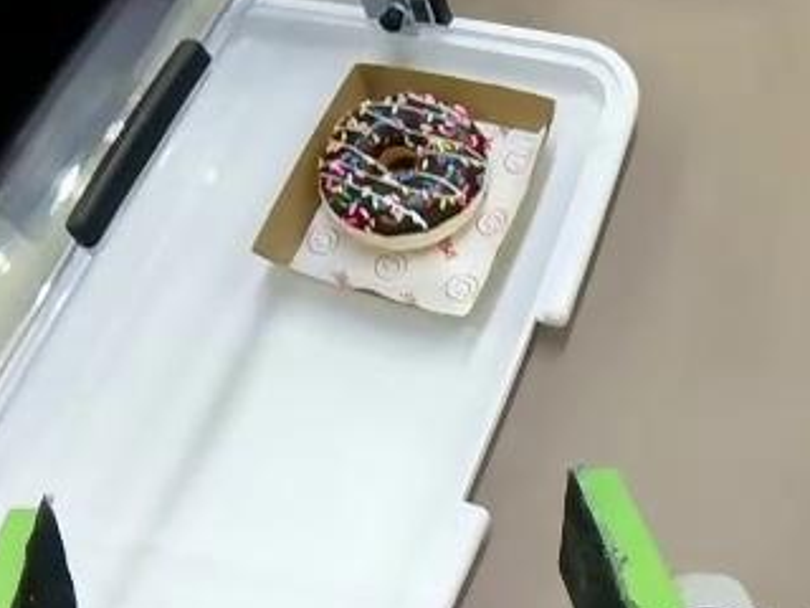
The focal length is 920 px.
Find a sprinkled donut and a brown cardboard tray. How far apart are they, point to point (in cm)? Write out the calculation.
Sprinkled donut: at (403, 158), depth ≈ 51.4 cm
Brown cardboard tray: at (492, 102), depth ≈ 51.6 cm
Gap across the image ≈ 6.2 cm
Depth gap = 51.6 − 51.4 = 0.2 cm
Total distance = √(gap across the image² + depth gap²) = √(6.2² + 0.2²) = 6.2 cm
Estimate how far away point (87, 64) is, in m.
0.410
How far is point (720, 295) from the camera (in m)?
0.441
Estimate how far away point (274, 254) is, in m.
0.500
